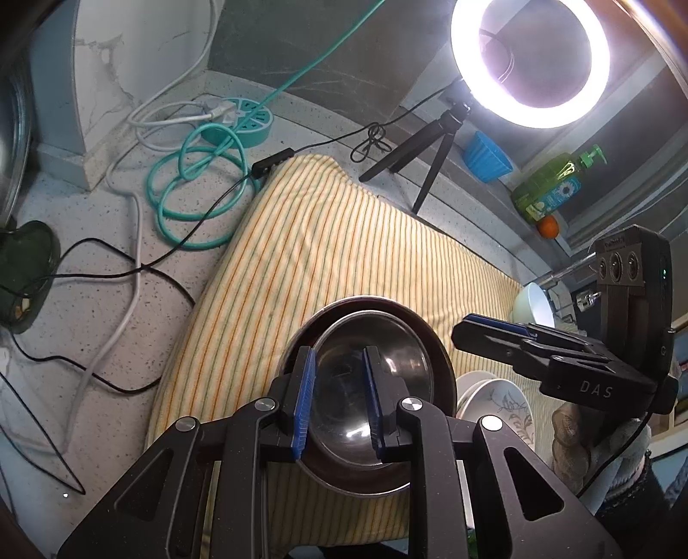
measured depth of pixel [348, 364]	0.168 meters
range to pixel [368, 206]	0.334 meters
distance camera to pixel [130, 253]	0.205 meters
pixel [425, 337] depth value	0.188 meters
